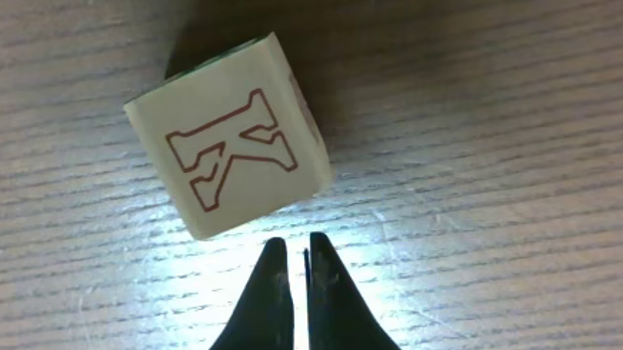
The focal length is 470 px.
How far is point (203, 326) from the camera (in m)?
0.127
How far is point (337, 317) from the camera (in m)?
0.062
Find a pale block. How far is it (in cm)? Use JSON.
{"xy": [225, 125], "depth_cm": 8.8}
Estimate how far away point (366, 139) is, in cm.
11.6
